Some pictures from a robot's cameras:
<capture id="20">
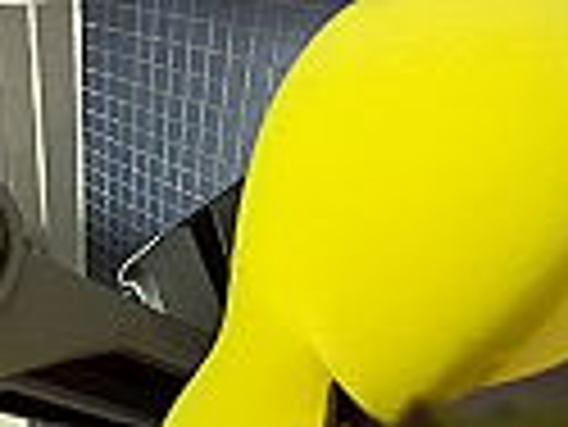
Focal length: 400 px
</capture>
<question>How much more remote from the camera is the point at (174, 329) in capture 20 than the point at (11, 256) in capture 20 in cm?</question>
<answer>The difference in camera distance, the point at (174, 329) in capture 20 minus the point at (11, 256) in capture 20, is 6.5 centimeters.</answer>
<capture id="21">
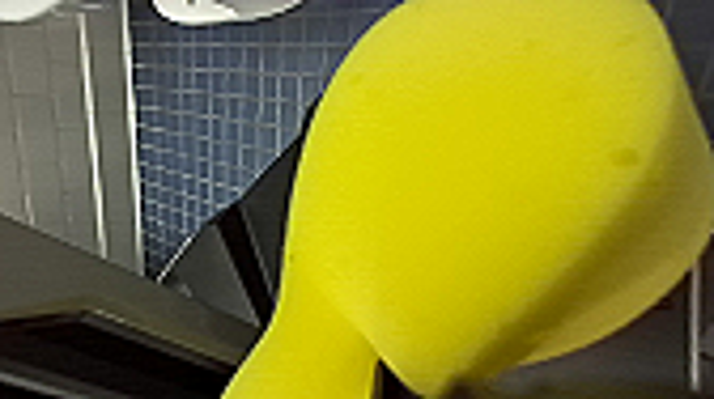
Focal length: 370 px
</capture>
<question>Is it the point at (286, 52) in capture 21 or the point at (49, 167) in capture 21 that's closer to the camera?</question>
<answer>Depth-wise, of the point at (286, 52) in capture 21 and the point at (49, 167) in capture 21, the nearer is the point at (286, 52) in capture 21.</answer>
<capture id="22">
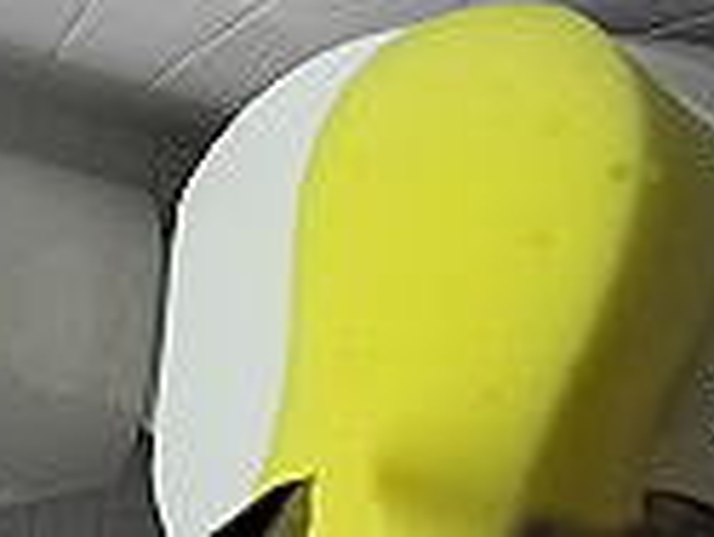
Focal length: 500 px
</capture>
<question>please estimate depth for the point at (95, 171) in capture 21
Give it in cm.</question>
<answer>The point at (95, 171) in capture 21 lies at roughly 101.8 centimeters from the camera.</answer>
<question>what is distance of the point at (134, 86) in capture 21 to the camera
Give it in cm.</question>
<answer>The scene depth at the point at (134, 86) in capture 21 is 103.9 centimeters.</answer>
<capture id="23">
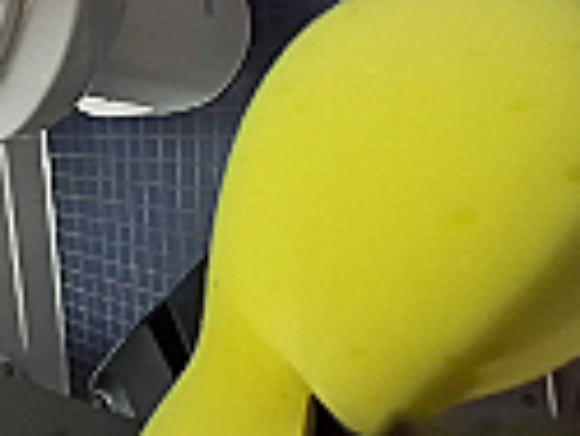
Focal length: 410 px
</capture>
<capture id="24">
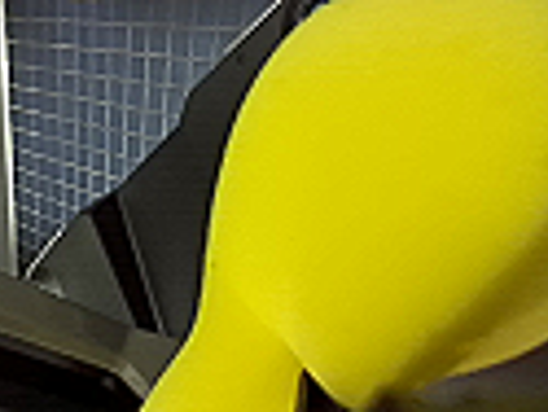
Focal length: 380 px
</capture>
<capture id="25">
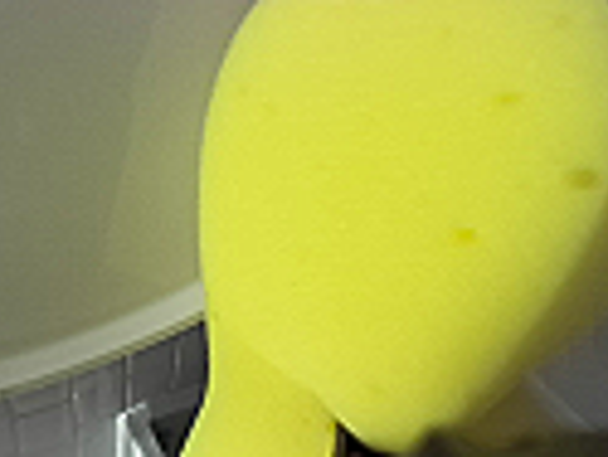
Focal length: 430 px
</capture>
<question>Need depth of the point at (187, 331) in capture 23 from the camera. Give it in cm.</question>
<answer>The point at (187, 331) in capture 23 sits 58.6 centimeters from the camera.</answer>
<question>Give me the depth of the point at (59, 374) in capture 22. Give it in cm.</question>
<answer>The range from the camera to the point at (59, 374) in capture 22 is 42.6 centimeters.</answer>
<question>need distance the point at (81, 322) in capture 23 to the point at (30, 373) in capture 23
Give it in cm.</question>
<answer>A string stretched from the point at (81, 322) in capture 23 to the point at (30, 373) in capture 23 would measure 20.0 centimeters.</answer>
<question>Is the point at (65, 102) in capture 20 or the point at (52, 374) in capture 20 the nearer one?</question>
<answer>Between the point at (65, 102) in capture 20 and the point at (52, 374) in capture 20, the one closer to the camera is the point at (52, 374) in capture 20.</answer>
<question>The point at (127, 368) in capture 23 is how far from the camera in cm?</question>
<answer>The scene depth at the point at (127, 368) in capture 23 is 61.0 centimeters.</answer>
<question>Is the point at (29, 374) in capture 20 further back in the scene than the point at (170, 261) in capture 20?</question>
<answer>no</answer>
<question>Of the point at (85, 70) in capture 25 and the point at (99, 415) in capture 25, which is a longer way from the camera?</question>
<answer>Depth comparison of the point at (85, 70) in capture 25 and the point at (99, 415) in capture 25: the farther is the point at (99, 415) in capture 25.</answer>
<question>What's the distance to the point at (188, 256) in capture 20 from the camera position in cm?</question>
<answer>The z-distance from the camera to the point at (188, 256) in capture 20 is 57.1 centimeters.</answer>
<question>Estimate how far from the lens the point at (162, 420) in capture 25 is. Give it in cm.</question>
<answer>Measured from the camera, the point at (162, 420) in capture 25 is 75.4 centimeters away.</answer>
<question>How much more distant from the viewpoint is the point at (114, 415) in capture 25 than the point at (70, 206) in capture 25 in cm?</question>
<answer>The offset in depth of the point at (114, 415) in capture 25 relative to the point at (70, 206) in capture 25 is 53.2 centimeters.</answer>
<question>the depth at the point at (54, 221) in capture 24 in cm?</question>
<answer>The z-distance from the camera to the point at (54, 221) in capture 24 is 100.4 centimeters.</answer>
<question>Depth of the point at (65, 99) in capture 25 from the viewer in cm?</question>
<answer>The z-distance from the camera to the point at (65, 99) in capture 25 is 17.2 centimeters.</answer>
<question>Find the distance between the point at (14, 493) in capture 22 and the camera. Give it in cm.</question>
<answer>The range from the camera to the point at (14, 493) in capture 22 is 40.6 centimeters.</answer>
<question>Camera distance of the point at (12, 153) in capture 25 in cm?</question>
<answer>The image puts the point at (12, 153) in capture 25 at a depth of 17.1 centimeters.</answer>
